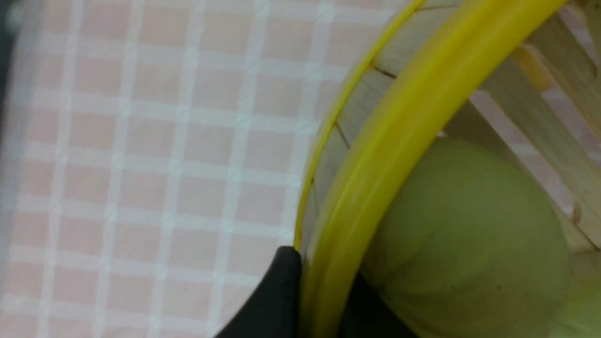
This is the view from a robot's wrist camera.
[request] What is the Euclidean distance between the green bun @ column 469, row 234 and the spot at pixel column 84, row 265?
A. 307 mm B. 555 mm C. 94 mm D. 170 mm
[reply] A
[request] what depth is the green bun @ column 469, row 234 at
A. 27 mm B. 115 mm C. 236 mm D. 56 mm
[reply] B
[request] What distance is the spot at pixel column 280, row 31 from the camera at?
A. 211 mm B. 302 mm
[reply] B
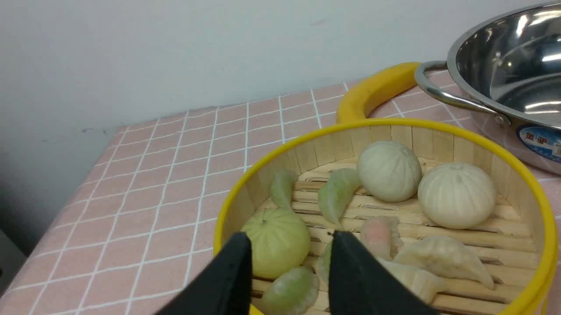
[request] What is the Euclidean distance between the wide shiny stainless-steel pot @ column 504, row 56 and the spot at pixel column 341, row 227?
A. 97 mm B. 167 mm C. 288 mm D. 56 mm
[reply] C
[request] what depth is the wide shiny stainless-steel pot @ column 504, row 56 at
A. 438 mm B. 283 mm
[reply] A
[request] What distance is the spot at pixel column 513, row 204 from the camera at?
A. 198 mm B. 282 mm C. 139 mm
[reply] B
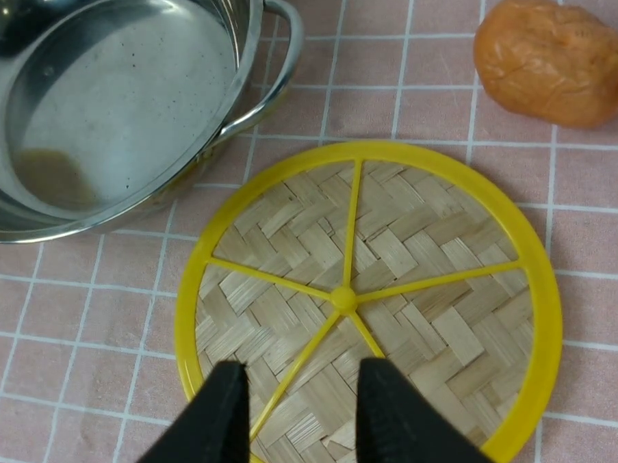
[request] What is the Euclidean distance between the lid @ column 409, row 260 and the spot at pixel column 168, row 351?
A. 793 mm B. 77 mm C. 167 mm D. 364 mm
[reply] C
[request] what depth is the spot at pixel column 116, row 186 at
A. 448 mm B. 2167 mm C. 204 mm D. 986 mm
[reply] A
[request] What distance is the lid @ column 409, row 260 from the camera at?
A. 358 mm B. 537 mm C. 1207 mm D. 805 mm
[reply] A
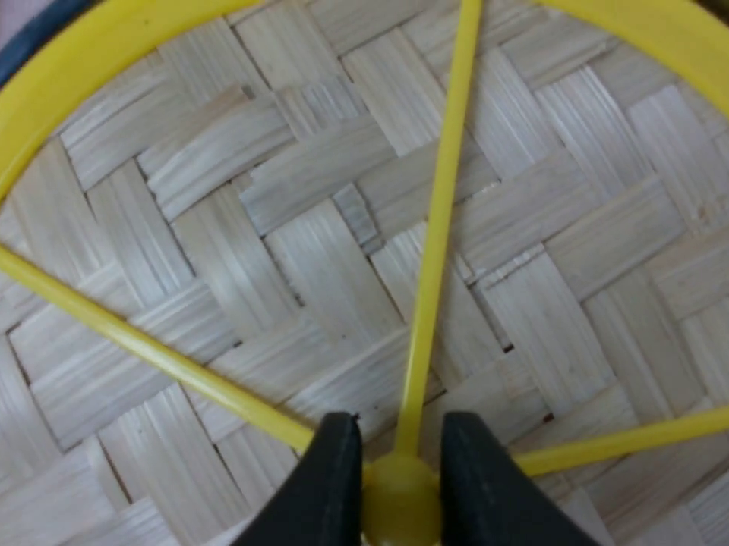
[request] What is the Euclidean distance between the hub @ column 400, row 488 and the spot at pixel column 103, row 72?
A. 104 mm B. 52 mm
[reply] A
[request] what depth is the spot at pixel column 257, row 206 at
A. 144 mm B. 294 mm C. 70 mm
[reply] A
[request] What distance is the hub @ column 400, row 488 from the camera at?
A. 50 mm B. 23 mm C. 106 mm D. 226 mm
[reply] C
